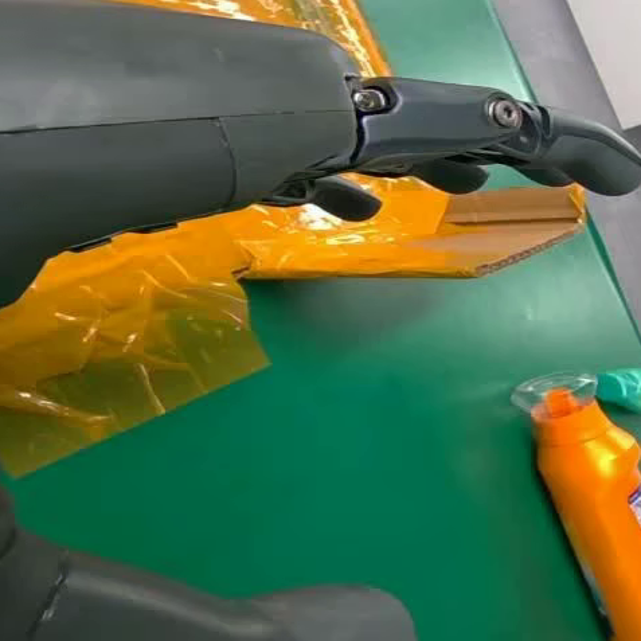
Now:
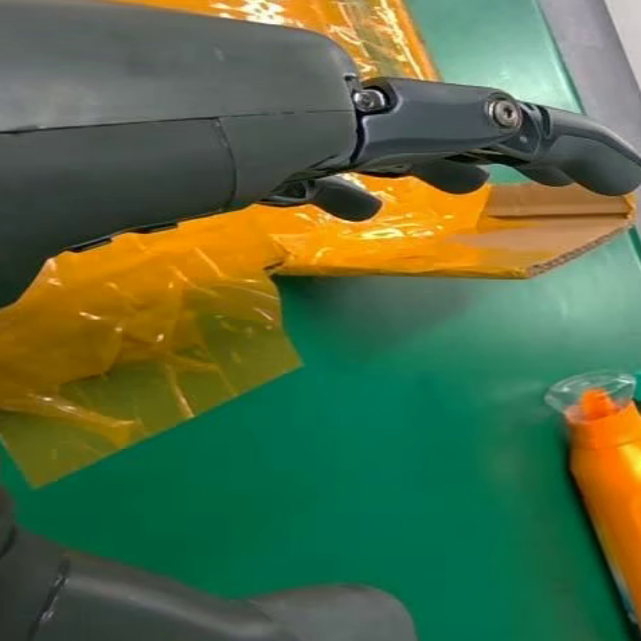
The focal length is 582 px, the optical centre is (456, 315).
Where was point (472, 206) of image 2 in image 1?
[432, 213]
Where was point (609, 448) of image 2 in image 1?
[573, 444]
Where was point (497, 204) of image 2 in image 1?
[456, 212]
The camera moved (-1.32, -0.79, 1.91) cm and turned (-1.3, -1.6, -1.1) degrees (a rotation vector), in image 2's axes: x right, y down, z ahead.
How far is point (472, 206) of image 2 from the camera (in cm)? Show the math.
Match in image 1: (432, 213)
Lens distortion: small
Corrected for the turn = (432, 213) rotated by (1.3, 1.6, 1.1) degrees = (450, 199)
Shift in x = 450 - 472 = -22 px
Pixels from centre = 450 - 456 = -6 px
Depth = (focal length * move right - pixels from centre * move ahead) / shift = (582 * (-1.32) - (-6) * 1.91) / (-22) = (-768.24 - (-11.46)) / (-22) = -756.78 / (-22) = 34.4 cm
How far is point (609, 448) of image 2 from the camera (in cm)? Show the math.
Match in image 1: (573, 444)
Lens distortion: small
Corrected for the turn = (573, 444) rotated by (1.3, 1.6, 1.1) degrees = (587, 433)
Shift in x = 587 - 609 = -22 px
Pixels from centre = 587 - 456 = 131 px
Depth = (focal length * move right - pixels from centre * move ahead) / shift = (582 * (-1.32) - 131 * 1.91) / (-22) = (-768.24 - 250.21) / (-22) = -1018.45 / (-22) = 46.3 cm
